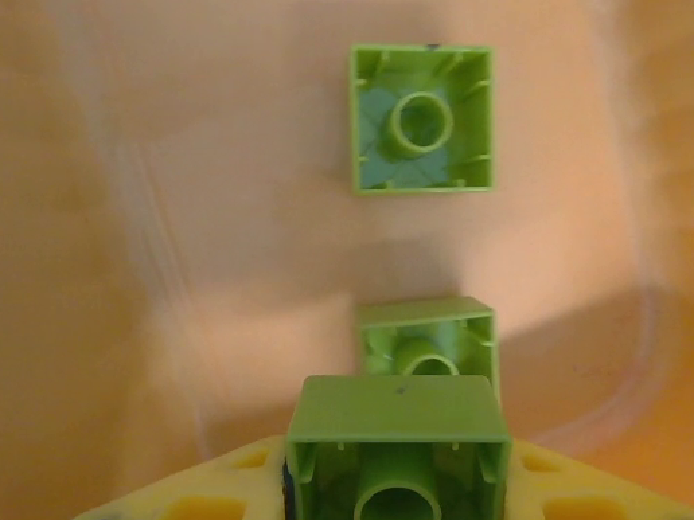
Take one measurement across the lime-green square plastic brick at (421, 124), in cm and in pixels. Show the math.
Actual size ≈ 3.3 cm
Endpoints: (421, 45), (421, 191)
Size in the image = 191 - 45 = 146 px
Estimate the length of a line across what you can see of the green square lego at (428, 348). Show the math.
Actual size ≈ 3.0 cm
Endpoints: (362, 348), (496, 348)
Size in the image = 496 - 362 = 134 px
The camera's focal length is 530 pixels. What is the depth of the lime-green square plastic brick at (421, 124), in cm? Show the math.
Distance from the camera = focal length · actual size / size in the image = 530 · 3.3 / 146 = 12.0 cm
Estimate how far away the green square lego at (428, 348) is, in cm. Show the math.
Distance from the camera = focal length · actual size / size in the image = 530 · 3.0 / 134 = 11.9 cm
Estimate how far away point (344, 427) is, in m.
0.074
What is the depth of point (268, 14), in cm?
12.8
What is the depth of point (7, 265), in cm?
9.0
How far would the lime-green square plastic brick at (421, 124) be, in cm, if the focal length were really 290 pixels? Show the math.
Distance from the camera = focal length · actual size / size in the image = 290 · 3.3 / 146 = 6.6 cm
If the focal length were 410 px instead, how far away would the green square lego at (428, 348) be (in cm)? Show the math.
Distance from the camera = focal length · actual size / size in the image = 410 · 3.0 / 134 = 9.2 cm
